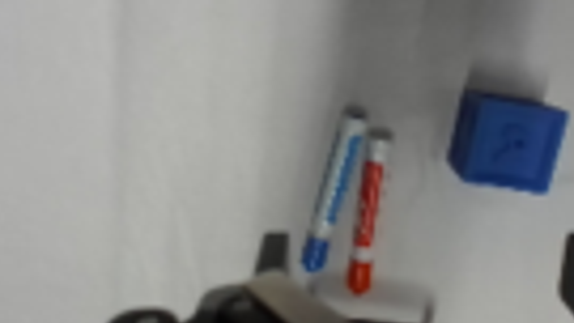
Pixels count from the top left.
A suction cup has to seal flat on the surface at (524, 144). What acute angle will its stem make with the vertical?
1 degree
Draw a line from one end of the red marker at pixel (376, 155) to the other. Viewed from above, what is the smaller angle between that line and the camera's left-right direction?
85 degrees
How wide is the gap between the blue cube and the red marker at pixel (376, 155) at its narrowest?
42 mm
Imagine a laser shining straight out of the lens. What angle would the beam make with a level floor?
76 degrees
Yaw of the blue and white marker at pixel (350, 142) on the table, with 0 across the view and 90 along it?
75 degrees
